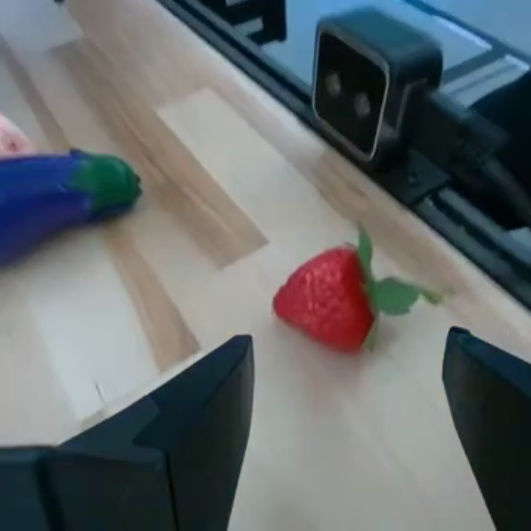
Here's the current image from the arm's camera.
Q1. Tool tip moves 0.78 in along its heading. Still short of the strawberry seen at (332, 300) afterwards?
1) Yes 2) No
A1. 1

